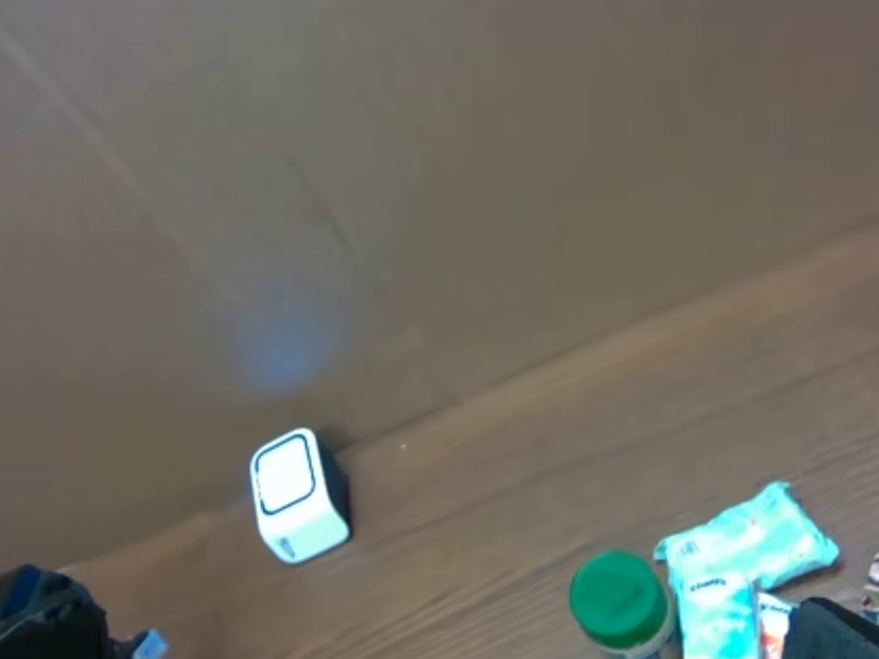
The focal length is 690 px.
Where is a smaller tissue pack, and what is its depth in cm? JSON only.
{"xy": [721, 626], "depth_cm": 46.9}
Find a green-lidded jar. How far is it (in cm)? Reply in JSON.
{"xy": [621, 602], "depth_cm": 48.1}
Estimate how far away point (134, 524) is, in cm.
97.8
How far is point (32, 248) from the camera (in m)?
0.69
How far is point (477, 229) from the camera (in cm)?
70.5
